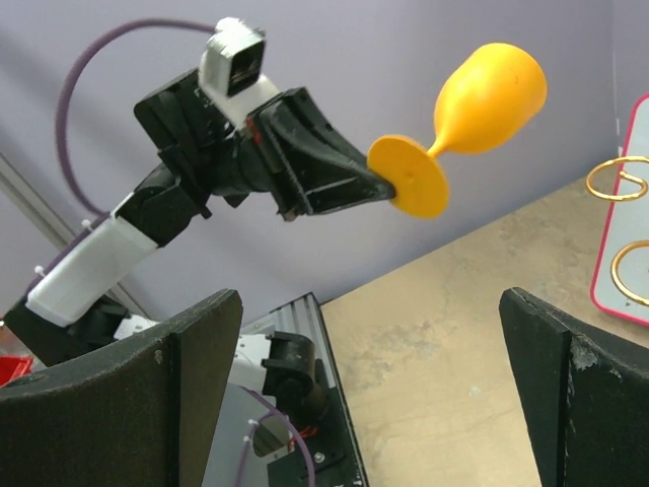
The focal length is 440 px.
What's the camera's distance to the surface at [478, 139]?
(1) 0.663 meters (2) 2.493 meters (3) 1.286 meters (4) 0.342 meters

(4) 0.342 meters

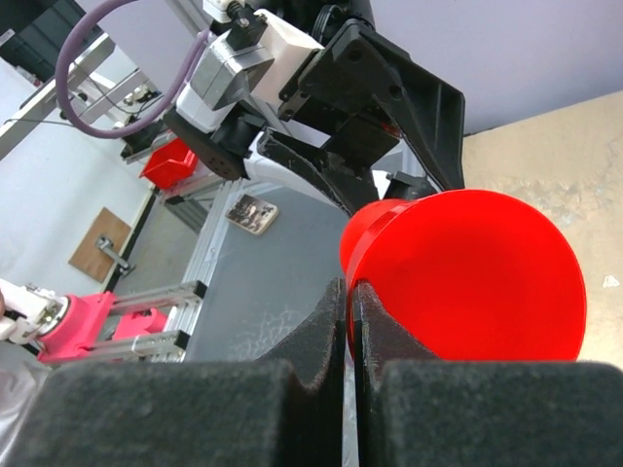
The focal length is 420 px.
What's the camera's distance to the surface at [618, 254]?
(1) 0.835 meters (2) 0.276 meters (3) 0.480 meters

(3) 0.480 meters

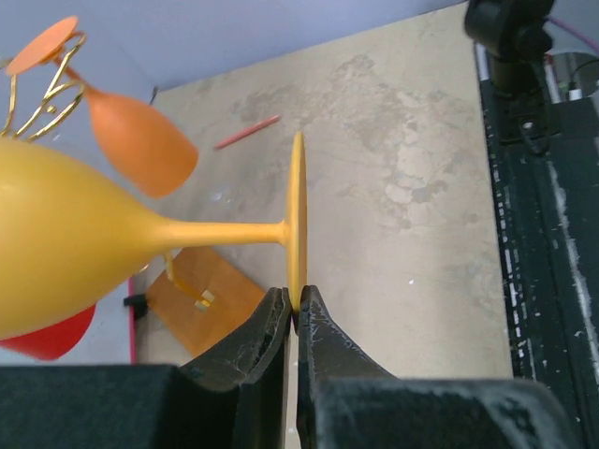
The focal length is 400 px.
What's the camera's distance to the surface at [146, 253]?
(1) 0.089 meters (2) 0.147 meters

(2) 0.147 meters

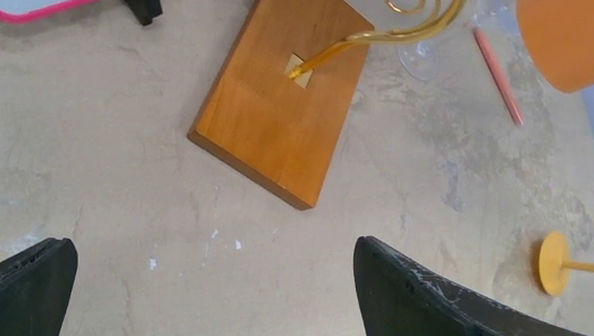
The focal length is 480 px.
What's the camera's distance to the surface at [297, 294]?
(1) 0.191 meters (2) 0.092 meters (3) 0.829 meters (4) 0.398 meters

(4) 0.398 meters

